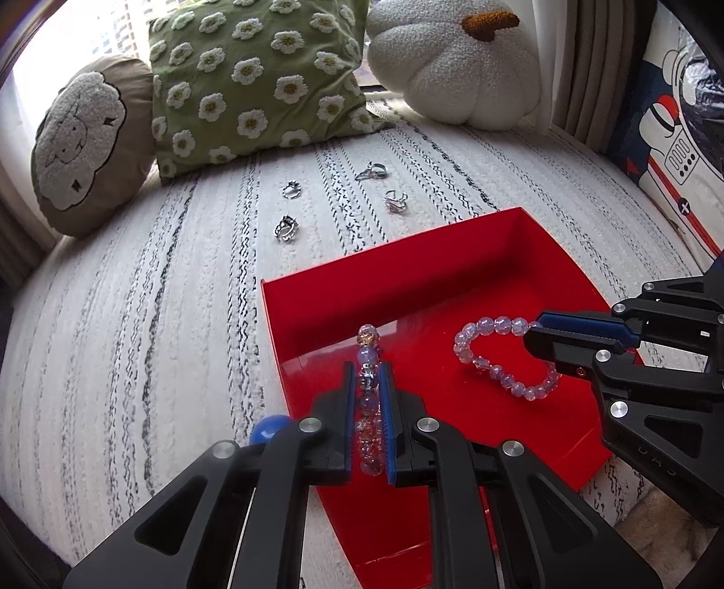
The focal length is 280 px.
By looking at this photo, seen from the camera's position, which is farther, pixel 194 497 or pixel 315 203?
pixel 315 203

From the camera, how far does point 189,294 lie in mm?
228

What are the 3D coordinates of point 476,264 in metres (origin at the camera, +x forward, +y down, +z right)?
(0.213, -0.024, 0.093)

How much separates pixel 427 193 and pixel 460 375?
7.95 inches

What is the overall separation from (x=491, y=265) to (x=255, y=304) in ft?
0.649

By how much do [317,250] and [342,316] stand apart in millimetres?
78

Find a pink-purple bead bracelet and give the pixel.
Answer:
(370,403)

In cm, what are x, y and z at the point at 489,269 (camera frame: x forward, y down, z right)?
(21.7, -2.1, 10.7)

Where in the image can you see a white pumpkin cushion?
(454, 60)

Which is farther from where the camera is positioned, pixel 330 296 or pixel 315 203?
pixel 315 203

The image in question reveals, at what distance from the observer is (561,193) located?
0.296 m

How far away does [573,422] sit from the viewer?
0.460 feet

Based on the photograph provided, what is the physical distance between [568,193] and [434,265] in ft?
0.931

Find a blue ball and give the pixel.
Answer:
(267,429)

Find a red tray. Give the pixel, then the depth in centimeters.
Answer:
(454, 252), 19.7 centimeters

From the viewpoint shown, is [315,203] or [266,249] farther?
[315,203]

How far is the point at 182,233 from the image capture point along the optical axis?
0.283m

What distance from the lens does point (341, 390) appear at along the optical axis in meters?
0.099

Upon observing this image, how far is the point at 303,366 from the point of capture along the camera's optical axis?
0.595ft

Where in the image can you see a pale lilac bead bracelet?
(480, 362)

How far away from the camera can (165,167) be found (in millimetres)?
351

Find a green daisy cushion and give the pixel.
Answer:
[257, 73]

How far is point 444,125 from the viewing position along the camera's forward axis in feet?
1.359
